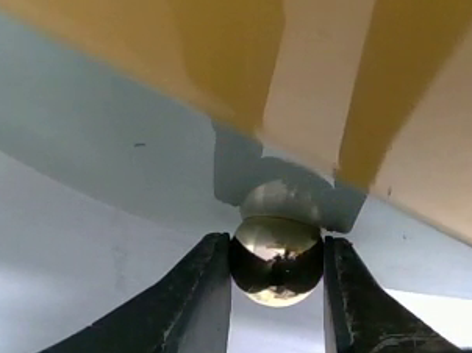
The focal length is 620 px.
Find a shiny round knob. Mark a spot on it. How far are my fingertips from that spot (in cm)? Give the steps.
Where the fingertips would meet: at (277, 250), depth ≈ 14.9 cm
Shiny round knob: at (277, 253), depth ≈ 13.4 cm
Ahead = object depth − fingertip depth = 13.4 − 14.9 = -1.5 cm
Right of the fingertips ≈ 0.1 cm
Down from the fingertips ≈ -0.1 cm
Straight-line distance = √(ahead² + right² + down²) = √((-1.5)² + 0.1² + (-0.1)²) = 1.5 cm
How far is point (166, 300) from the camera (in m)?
0.100
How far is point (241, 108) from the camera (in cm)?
9.0
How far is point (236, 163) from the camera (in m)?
0.111
